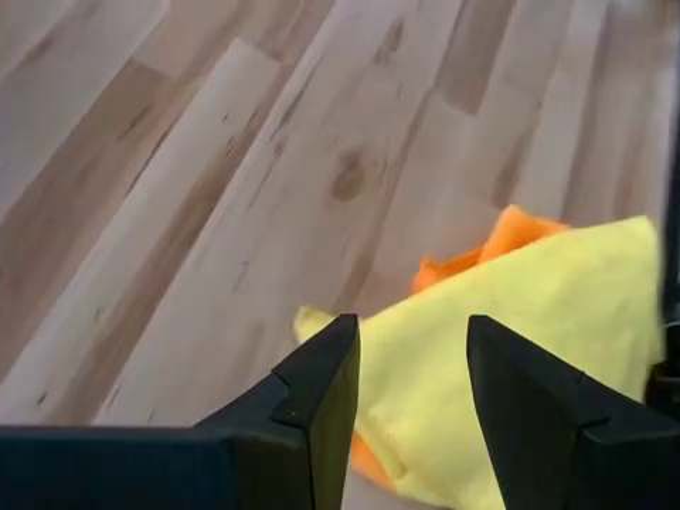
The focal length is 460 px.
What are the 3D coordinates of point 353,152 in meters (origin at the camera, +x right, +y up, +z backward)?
(0.010, 0.070, -0.313)

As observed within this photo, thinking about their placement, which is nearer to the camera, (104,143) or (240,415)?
(240,415)

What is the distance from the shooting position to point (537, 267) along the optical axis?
246 mm

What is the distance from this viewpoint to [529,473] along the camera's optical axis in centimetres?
7.2

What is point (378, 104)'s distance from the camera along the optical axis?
1.081 feet

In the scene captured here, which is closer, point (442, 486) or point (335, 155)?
point (442, 486)

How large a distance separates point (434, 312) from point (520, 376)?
6.70 inches

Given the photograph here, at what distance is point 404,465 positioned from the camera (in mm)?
234

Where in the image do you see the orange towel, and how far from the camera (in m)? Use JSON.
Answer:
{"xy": [489, 244], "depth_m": 0.294}

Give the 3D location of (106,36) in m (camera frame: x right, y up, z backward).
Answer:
(-0.143, 0.135, -0.294)

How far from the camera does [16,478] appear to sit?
0.036 m

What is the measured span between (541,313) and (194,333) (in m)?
0.188

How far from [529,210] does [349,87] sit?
0.161 metres

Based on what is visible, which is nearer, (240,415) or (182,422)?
(240,415)

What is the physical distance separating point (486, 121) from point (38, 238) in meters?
0.305

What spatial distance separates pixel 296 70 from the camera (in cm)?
32.1

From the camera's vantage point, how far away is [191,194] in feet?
0.913

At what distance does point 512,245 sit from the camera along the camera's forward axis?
282mm
